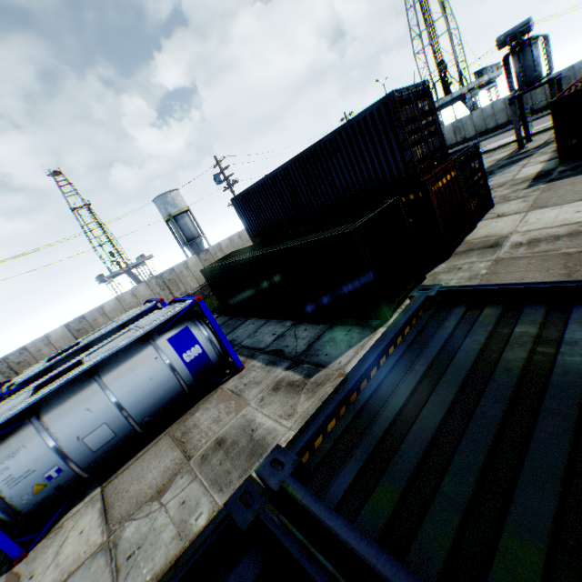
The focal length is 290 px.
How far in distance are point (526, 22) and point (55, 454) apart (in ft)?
99.0

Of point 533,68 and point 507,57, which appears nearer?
point 533,68

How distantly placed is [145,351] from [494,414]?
351 inches

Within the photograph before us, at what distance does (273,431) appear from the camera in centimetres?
682

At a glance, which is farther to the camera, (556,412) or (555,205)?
(555,205)

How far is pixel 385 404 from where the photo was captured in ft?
7.27

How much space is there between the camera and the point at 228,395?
9.18 metres

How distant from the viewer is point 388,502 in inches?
62.9

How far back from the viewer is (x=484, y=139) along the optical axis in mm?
36375

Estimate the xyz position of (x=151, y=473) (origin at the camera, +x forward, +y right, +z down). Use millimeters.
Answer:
(7461, -3579, 4675)

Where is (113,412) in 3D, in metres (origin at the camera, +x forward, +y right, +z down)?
(7.94, -4.85, 3.31)

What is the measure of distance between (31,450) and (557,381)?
996cm

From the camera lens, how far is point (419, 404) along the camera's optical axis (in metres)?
2.10

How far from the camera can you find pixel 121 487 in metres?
7.48

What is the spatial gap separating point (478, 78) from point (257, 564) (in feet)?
193

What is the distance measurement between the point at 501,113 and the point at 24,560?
52215 mm

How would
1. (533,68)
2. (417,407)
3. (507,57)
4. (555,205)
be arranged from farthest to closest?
(507,57) > (533,68) > (555,205) > (417,407)

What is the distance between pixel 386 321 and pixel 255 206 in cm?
1188

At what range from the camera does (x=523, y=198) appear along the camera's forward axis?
12.7 meters

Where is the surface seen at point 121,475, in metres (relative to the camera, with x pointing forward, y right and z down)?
(7.97, -4.65, 5.05)

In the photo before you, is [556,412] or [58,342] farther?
[58,342]

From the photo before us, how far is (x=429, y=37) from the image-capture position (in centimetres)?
4653

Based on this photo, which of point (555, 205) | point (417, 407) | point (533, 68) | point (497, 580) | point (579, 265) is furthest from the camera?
point (533, 68)
